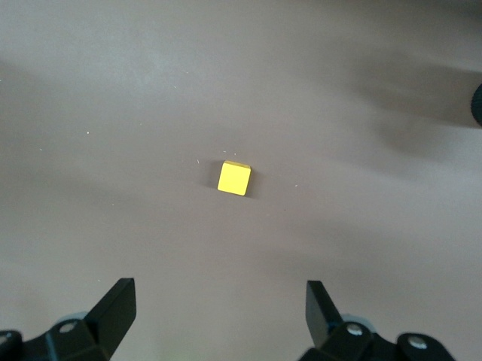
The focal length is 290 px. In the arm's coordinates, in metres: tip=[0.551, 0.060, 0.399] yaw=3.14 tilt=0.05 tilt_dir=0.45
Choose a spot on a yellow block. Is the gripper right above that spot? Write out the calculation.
Yellow block: at (235, 173)
Going straight down, the gripper lands at: (244, 187)
Error right in the image ≈ -0.014 m
Error up in the image ≈ 0.025 m
Image right, in the arm's axes = (cos(yaw), sin(yaw)) = (cos(3.14), sin(3.14)) = (-1.000, 0.002)
Image up, in the arm's axes = (-sin(yaw), cos(yaw)) = (-0.002, -1.000)
Move = error right × image right + error up × image up = -0.014 × (-1.000, 0.002) + 0.025 × (-0.002, -1.000) = (0.014, -0.025) m
New position = tip + move = (0.551, 0.060) + (0.014, -0.025) = (0.565, 0.035) m
Length of the move = √(0.014² + (-0.025)²) = 0.029 m
Lined up (within 0.02 m)? 0.029 ≥ 0.02, so no
